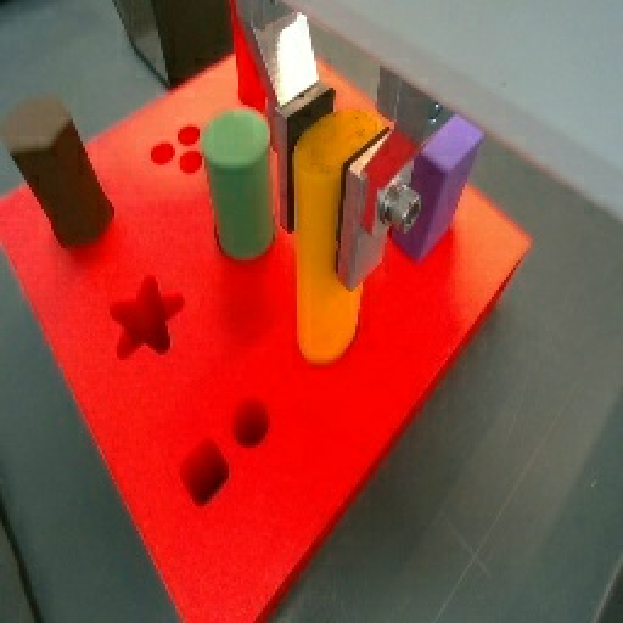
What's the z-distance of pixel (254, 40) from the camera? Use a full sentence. In this image, the depth of pixel (254, 40) is roughly 0.116 metres.
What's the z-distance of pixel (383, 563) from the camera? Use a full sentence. In this image, the depth of pixel (383, 563) is roughly 0.196 metres.
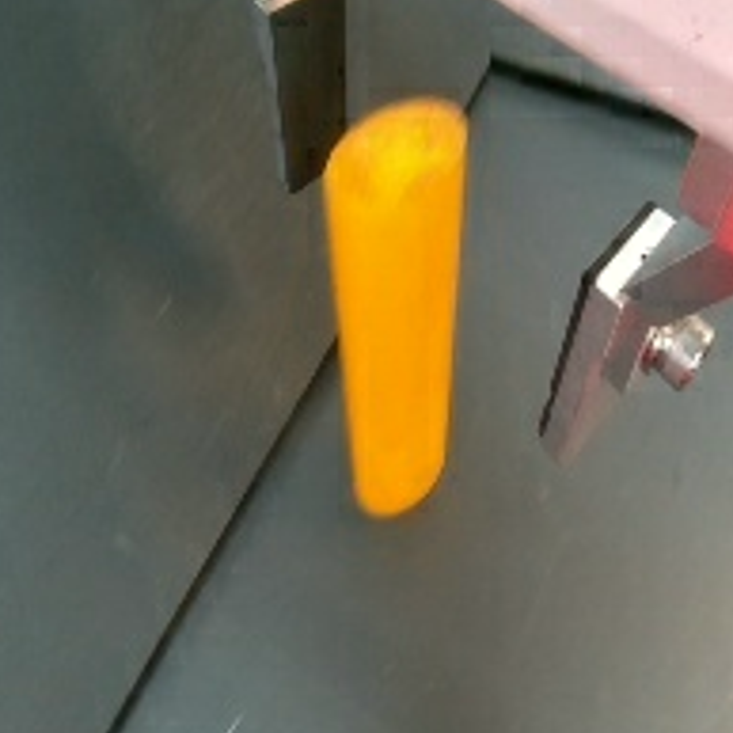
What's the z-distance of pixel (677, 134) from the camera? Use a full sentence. In this image, the depth of pixel (677, 134) is roughly 0.293 metres.
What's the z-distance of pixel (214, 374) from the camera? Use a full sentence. In this image, the depth of pixel (214, 374) is roughly 0.199 metres.
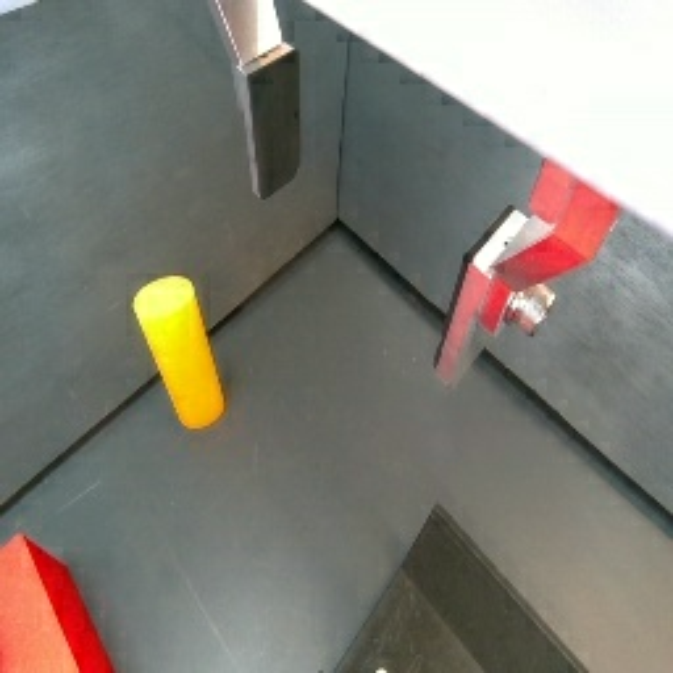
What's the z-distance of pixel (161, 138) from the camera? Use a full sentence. In this image, the depth of pixel (161, 138) is roughly 0.323 metres.
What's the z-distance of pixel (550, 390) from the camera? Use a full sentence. In this image, the depth of pixel (550, 390) is roughly 0.311 metres.
